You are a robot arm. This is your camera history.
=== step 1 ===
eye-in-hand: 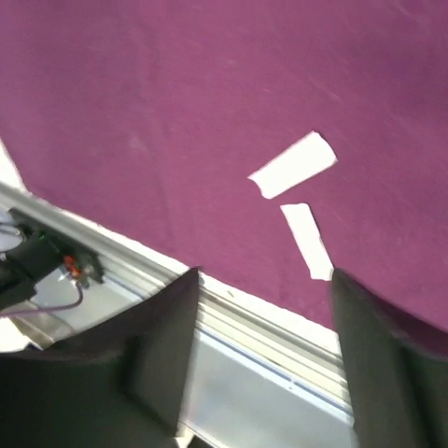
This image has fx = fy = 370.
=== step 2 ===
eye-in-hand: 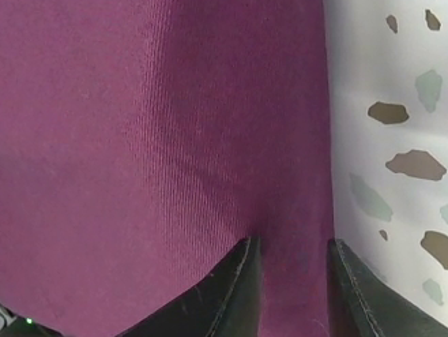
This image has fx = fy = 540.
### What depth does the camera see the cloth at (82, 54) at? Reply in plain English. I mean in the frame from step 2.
About 0.141 m.

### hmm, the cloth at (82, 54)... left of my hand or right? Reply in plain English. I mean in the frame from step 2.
Going by the photo, left.

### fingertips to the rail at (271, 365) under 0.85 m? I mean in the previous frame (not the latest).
yes

